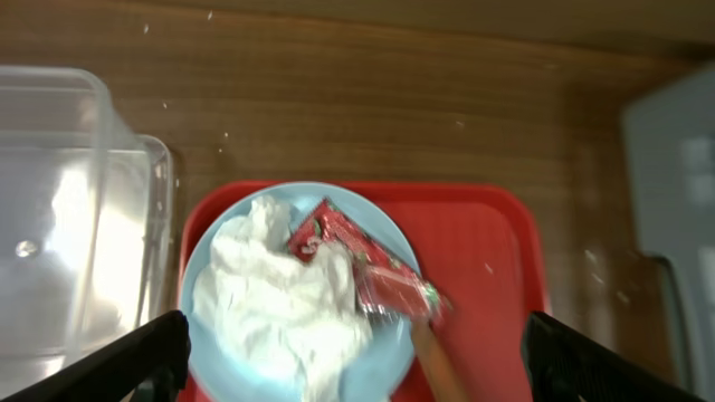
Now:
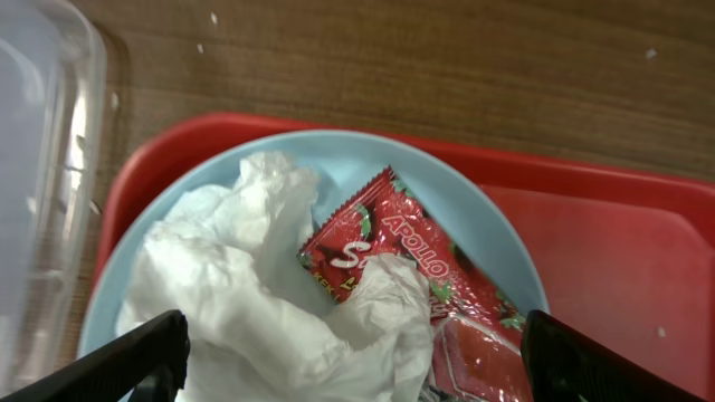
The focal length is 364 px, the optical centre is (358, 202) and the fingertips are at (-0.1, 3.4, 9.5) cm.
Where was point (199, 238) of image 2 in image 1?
[236, 237]
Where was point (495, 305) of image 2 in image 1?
[389, 260]
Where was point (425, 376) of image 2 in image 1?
[351, 292]
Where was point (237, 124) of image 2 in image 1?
[245, 186]
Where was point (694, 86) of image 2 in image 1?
[486, 138]
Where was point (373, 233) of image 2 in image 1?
[322, 233]
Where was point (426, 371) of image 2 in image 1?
[350, 288]
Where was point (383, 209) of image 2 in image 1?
[325, 220]
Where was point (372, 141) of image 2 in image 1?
[315, 186]
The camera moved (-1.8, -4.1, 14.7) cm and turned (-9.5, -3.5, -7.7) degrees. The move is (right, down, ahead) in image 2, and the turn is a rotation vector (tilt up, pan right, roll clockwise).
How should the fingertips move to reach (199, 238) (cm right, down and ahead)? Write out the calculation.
In image 1: (236, 237)
Lens distortion: small
Corrected for the turn = (236, 237) rotated by (9.5, 3.5, 7.7) degrees = (261, 162)
Parallax in y = 162 − 238 = -76 px
Pixels from centre = 162 − 202 = -40 px
Depth = (focal length × move down − pixels from centre × move ahead) ÷ parallax = (364 × (-4.1) − (-40) × 14.7) ÷ (-76) = (-1492.4 − (-588)) ÷ (-76) = -904.4 ÷ (-76) = 11.9 cm
Right of the camera = (x − centre x) × depth ÷ focal length = (199 − 358) × 11.9 ÷ 364 = -5.2 cm
Down from the camera = (y − centre y) × depth ÷ focal length = (238 − 202) × 11.9 ÷ 364 = 1.2 cm
From the fingertips = (right, down, depth) − fingertips = (-5.2, 1.2, 11.9) − (-0.1, 3.4, 9.5) = (-5.1, -2.2, 2.4) cm
Between the fingers? no
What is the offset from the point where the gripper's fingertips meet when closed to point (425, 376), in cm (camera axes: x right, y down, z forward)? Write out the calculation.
In image 1: (351, 292)
Lens distortion: small
Corrected for the turn = (351, 292) rotated by (9.5, 3.5, 7.7) degrees = (365, 230)
Parallax in y = 230 − 376 = -146 px
Pixels from centre = 230 − 202 = 28 px
Depth = (focal length × move down − pixels from centre × move ahead) ÷ parallax = (364 × (-4.1) − 28 × 14.7) ÷ (-146) = (-1492.4 − 411.6) ÷ (-146) = -1904 ÷ (-146) = 13.0 cm
Right of the camera = (x − centre x) × depth ÷ focal length = (425 − 358) × 13.0 ÷ 364 = 2.4 cm
Down from the camera = (y − centre y) × depth ÷ focal length = (376 − 202) × 13.0 ÷ 364 = 6.2 cm
From the fingertips = (right, down, depth) − fingertips = (2.4, 6.2, 13.0) − (-0.1, 3.4, 9.5) = (2.5, 2.8, 3.5) cm
Between the fingers? no
